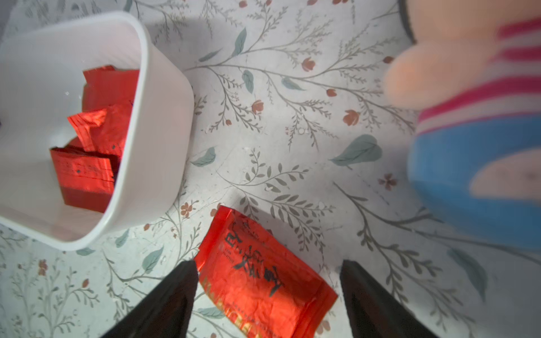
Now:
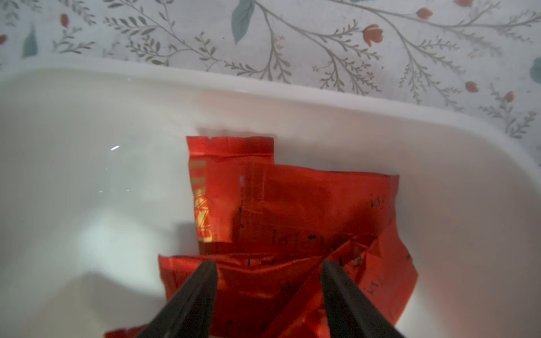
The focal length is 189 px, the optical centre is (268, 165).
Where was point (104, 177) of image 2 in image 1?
[63, 106]
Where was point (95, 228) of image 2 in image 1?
[57, 132]
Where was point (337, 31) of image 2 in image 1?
[169, 0]
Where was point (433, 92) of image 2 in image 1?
[219, 16]
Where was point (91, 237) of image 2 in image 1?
[55, 136]
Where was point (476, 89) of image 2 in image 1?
[246, 5]
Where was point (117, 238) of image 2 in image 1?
[65, 136]
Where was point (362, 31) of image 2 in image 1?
out of view
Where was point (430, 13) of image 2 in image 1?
out of view
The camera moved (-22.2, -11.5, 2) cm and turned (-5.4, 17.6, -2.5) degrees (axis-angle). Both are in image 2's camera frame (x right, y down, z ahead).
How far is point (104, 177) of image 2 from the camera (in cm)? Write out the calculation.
In image 1: (63, 106)
Lens distortion: small
With the camera's turn undone = (63, 106) rotated by (5.4, -17.6, 2.5) degrees = (-151, 24)
Shift in x = -151 − 104 = -255 px
Pixels from centre = -151 − 268 = -419 px
Depth = (focal length × move right − pixels from centre × move ahead) / shift = (189 × (-22.2) − (-419) × 2) / (-255) = (-4195.8 − (-838)) / (-255) = -3357.8 / (-255) = 13.2 cm
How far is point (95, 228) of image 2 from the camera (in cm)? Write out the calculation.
In image 1: (57, 132)
Lens distortion: small
With the camera's turn undone = (57, 132) rotated by (5.4, -17.6, 2.5) degrees = (-162, 68)
Shift in x = -162 − 95 = -257 px
Pixels from centre = -162 − 268 = -430 px
Depth = (focal length × move right − pixels from centre × move ahead) / shift = (189 × (-22.2) − (-430) × 2) / (-257) = (-4195.8 − (-860)) / (-257) = -3335.8 / (-257) = 13.0 cm
